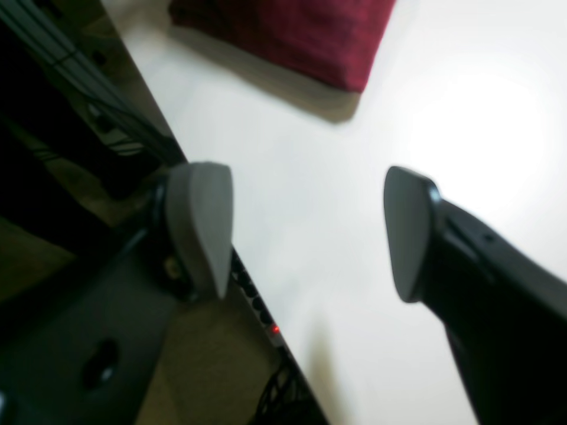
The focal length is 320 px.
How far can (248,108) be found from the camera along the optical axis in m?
0.23

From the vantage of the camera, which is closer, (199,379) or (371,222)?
(371,222)

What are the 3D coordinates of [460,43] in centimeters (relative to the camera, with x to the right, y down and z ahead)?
(12.1, -11.5, 21.1)

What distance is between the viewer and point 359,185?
0.628 feet

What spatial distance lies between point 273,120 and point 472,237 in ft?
0.58

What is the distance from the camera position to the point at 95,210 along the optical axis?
3.958ft

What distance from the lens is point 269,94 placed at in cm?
23.2

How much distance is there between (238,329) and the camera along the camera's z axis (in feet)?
3.21

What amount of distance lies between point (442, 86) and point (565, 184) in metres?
0.09

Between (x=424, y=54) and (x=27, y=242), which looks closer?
(x=424, y=54)

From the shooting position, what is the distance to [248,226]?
0.20 m

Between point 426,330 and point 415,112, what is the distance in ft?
0.43

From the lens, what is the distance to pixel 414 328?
0.16 m

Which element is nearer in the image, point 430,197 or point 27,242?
point 430,197

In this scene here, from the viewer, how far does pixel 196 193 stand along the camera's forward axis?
0.09m

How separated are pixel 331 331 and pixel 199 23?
252 mm

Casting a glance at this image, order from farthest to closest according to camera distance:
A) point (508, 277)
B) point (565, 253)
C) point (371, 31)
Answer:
point (371, 31), point (565, 253), point (508, 277)

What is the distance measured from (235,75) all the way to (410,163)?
14.5cm

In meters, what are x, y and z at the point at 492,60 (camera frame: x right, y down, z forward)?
(0.137, -0.099, 0.201)

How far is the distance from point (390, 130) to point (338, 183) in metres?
0.05

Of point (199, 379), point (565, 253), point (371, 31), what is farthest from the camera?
point (199, 379)

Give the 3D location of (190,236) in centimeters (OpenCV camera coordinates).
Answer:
(-2.3, 0.6, 8.2)

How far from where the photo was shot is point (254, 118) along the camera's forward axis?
0.23 metres
